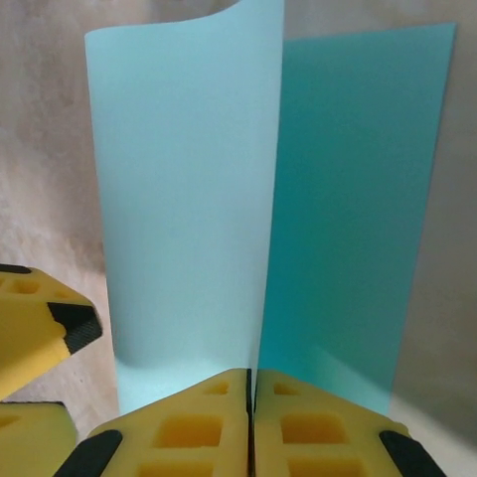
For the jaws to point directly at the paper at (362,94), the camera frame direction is up.
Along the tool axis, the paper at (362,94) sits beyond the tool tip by 1.8 cm.
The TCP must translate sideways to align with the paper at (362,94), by 2.3 cm right.
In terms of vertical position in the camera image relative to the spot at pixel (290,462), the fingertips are further up.
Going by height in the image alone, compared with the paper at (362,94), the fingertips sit lower.
